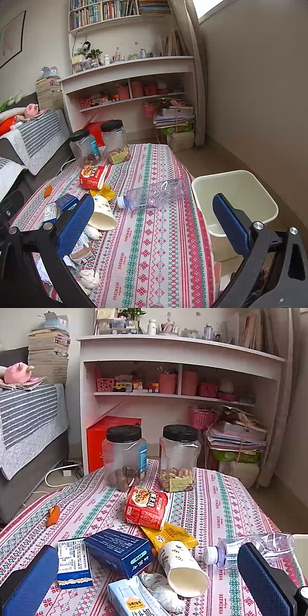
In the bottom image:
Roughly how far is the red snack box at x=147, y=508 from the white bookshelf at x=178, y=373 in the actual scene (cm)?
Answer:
97.5
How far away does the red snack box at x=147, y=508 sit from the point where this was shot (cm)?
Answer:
45.9
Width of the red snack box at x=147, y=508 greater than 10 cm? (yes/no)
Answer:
no
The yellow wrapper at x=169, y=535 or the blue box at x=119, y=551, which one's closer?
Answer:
blue box
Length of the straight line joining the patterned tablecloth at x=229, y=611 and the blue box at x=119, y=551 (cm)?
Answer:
19.7
